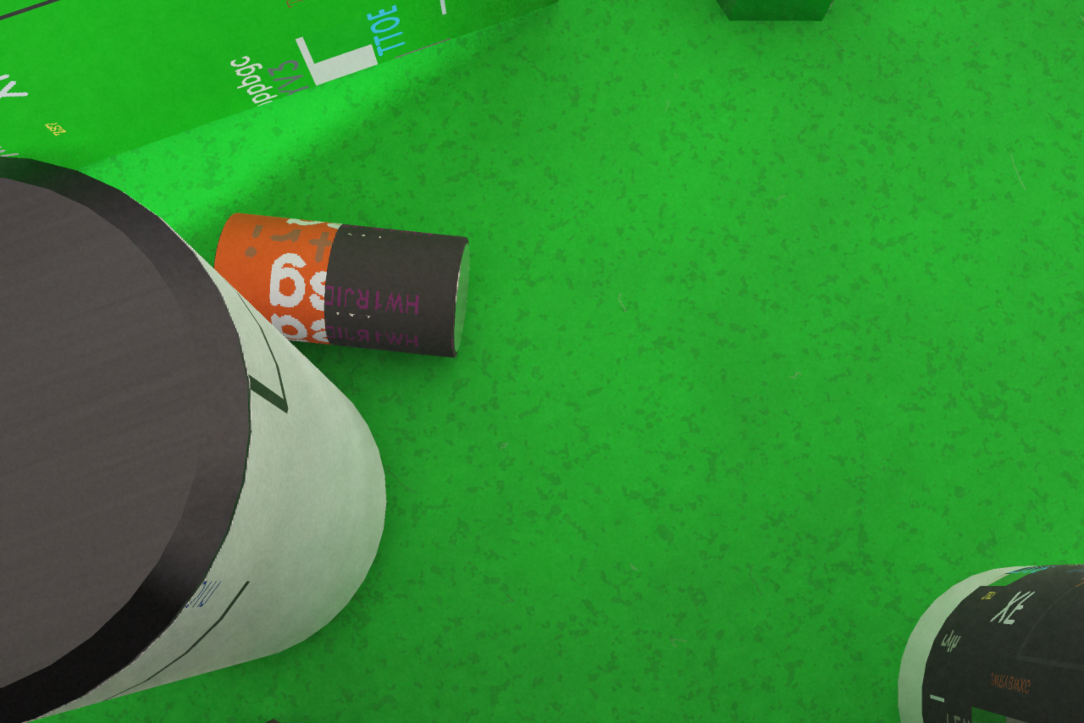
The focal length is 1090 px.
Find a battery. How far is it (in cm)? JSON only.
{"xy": [350, 282], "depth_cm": 22.2}
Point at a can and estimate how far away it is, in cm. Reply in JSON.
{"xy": [157, 459], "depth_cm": 11.8}
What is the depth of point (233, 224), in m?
0.227
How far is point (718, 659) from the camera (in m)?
0.233
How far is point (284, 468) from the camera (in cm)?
14.0
